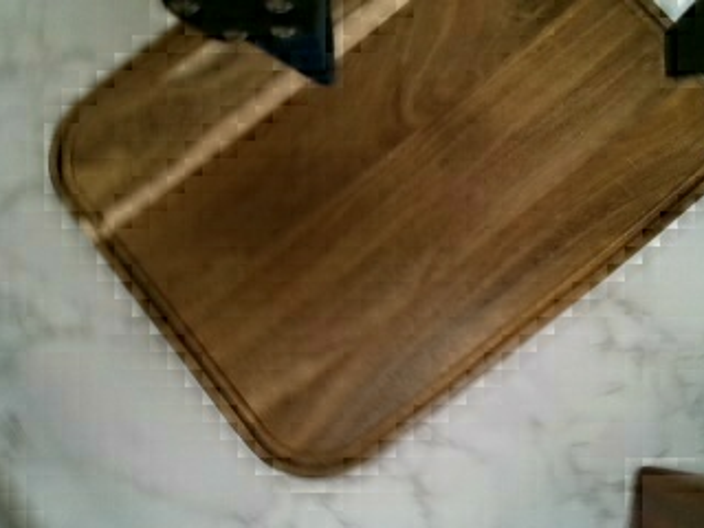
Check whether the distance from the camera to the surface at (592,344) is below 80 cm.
yes
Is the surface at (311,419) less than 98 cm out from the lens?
yes
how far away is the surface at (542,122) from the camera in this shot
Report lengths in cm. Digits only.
44
